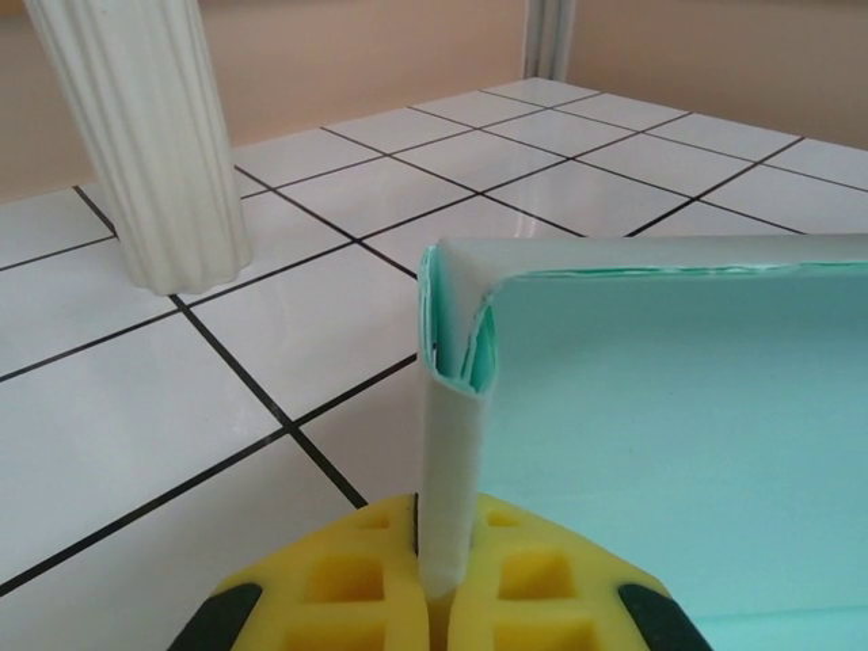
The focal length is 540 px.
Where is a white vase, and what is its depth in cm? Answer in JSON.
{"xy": [130, 61], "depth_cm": 19.8}
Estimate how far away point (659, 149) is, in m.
0.427
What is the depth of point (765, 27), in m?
0.491
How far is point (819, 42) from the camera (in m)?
0.464
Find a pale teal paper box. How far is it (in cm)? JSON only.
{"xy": [661, 393], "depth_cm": 10.8}
